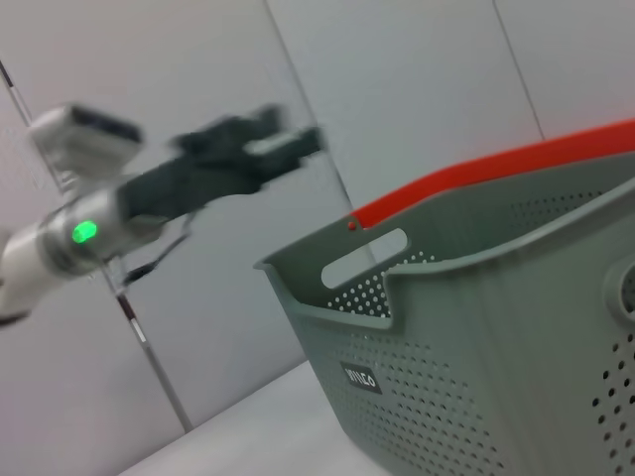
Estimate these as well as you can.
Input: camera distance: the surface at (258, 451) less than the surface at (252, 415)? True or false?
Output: True
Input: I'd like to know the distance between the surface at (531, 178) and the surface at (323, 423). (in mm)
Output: Approximately 328 mm
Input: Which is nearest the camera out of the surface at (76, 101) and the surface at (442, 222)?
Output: The surface at (442, 222)
